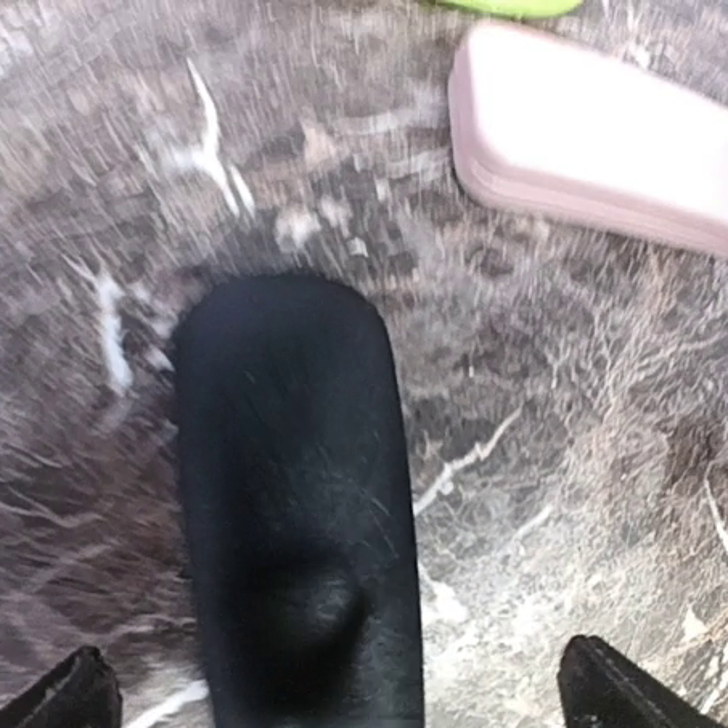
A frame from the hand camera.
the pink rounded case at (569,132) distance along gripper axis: 5.2 inches.
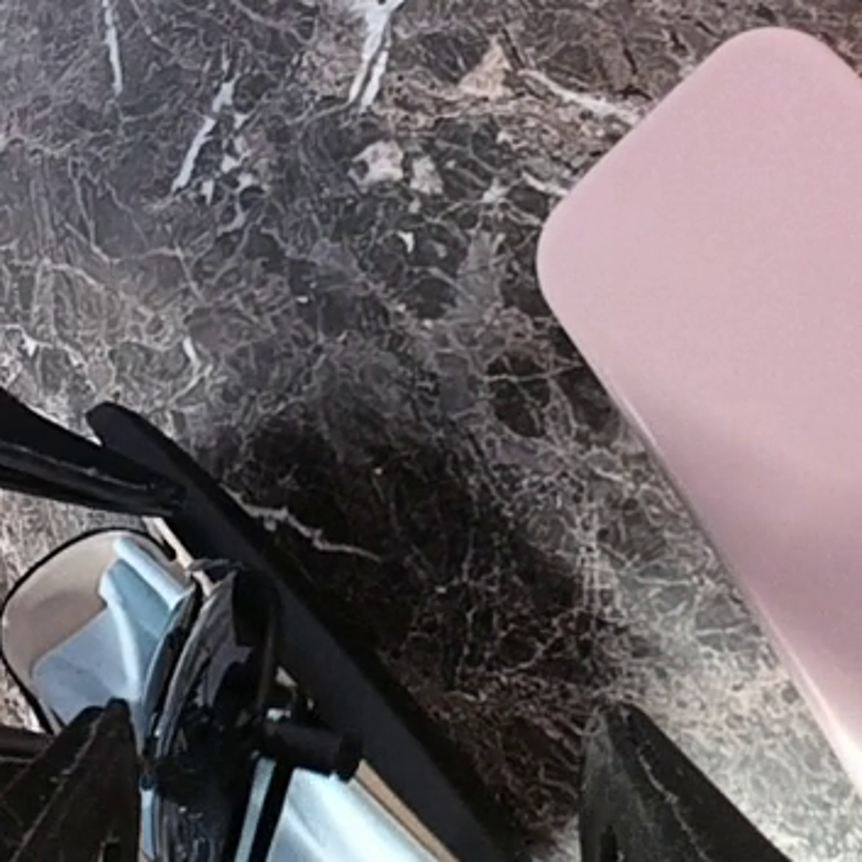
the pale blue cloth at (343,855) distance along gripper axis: 1.7 inches.
